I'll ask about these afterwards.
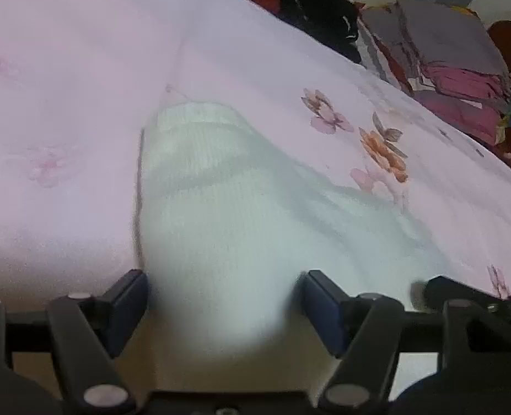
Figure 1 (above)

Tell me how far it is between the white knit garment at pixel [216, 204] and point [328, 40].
106.8 centimetres
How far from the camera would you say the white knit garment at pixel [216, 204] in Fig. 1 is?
16.4 centimetres
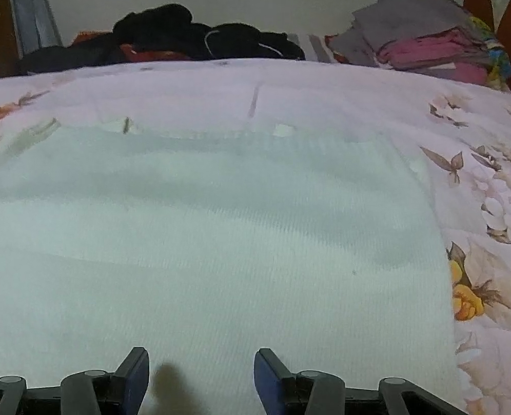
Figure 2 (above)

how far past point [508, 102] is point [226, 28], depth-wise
71.4 centimetres
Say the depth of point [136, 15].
139.8 centimetres
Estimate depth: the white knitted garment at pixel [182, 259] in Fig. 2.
21.6 centimetres
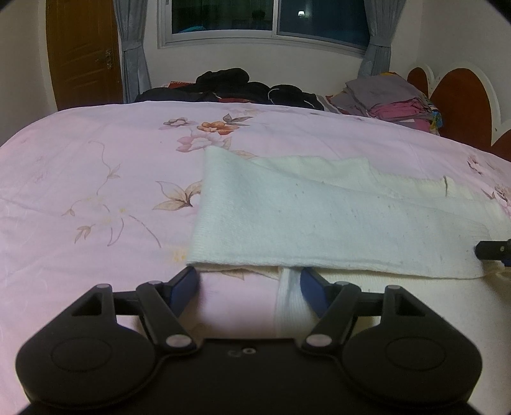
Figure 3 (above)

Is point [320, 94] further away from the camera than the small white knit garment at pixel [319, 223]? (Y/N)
Y
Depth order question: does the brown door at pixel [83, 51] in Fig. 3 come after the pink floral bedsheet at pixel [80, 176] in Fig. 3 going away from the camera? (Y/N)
Y
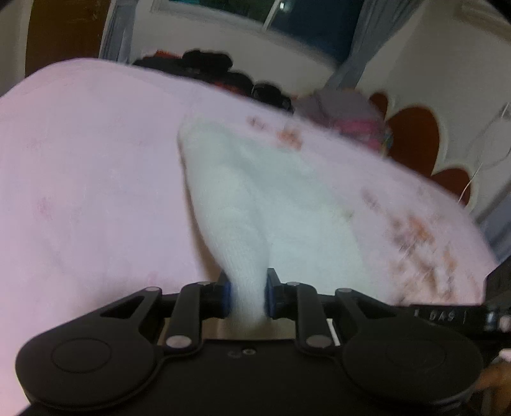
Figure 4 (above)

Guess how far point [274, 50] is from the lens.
158.0 centimetres
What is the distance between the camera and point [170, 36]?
133.5 centimetres
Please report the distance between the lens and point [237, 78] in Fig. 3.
123.3 centimetres
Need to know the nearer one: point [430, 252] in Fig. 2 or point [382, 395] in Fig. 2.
point [382, 395] in Fig. 2
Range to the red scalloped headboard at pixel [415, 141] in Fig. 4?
139.5 centimetres
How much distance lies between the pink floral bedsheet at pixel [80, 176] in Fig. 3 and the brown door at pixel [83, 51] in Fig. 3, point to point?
212.9 centimetres
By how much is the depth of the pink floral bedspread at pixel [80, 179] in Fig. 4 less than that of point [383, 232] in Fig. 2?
6.5 centimetres
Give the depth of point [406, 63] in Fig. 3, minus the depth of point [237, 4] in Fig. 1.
98.4 centimetres
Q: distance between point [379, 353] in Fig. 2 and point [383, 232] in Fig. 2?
9.1 centimetres
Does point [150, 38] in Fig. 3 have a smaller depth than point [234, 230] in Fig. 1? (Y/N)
N
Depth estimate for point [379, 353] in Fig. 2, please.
17.0 centimetres
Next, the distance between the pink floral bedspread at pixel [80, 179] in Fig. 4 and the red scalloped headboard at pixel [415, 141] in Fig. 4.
192.4 centimetres
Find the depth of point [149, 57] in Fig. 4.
82.5 centimetres
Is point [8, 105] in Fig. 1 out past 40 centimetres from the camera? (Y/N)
N
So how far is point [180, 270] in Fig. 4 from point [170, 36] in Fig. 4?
191.5 centimetres
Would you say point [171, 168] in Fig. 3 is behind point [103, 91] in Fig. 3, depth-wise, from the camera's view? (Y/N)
N
